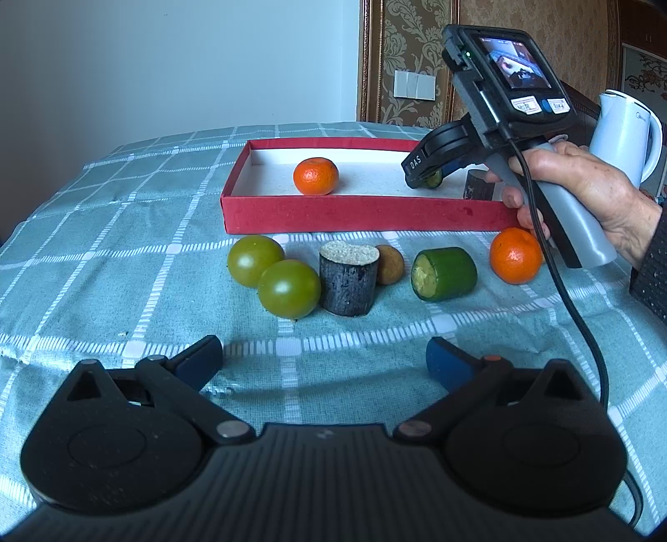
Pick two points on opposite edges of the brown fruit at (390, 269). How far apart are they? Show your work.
Actual size ≈ 2.5 cm
Endpoints: (390, 245), (391, 284)
Apparent size = √((391 − 390)² + (284 − 245)²) = 39 px
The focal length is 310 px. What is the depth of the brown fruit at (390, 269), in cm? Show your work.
Depth = focal length × actual size / apparent size = 310 × 2.5 / 39 = 19.9 cm
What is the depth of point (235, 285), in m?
0.198
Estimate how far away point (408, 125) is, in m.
0.942
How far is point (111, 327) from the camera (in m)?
0.161
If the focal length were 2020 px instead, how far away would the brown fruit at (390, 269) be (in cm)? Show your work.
Depth = focal length × actual size / apparent size = 2020 × 2.5 / 39 = 129.5 cm
